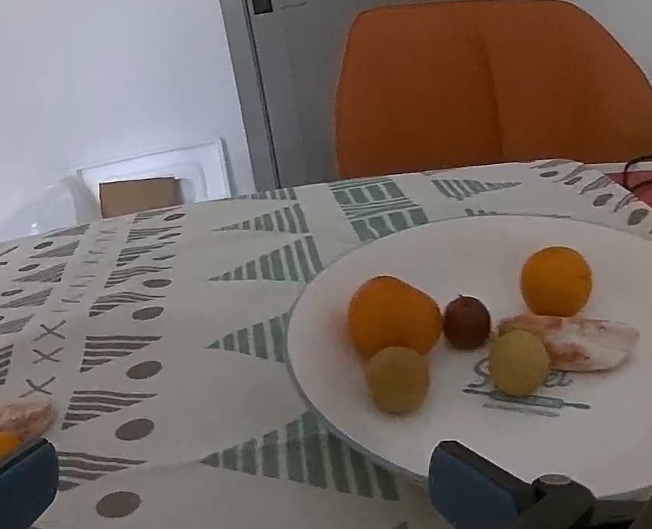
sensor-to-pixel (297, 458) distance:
8.7 in
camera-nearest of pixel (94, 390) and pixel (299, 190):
Pixel (94, 390)
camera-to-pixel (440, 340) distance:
10.9 in
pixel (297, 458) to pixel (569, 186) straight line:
13.3 in
